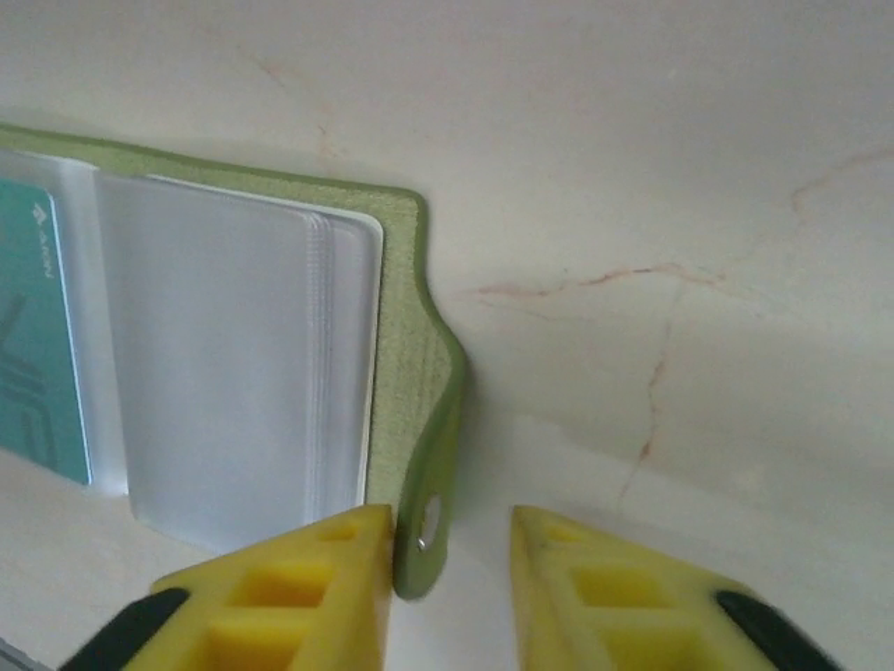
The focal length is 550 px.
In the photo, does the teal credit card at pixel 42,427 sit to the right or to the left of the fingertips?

Left.

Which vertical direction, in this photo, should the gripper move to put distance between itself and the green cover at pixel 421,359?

Down.

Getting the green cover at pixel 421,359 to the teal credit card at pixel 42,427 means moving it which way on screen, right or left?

Left.

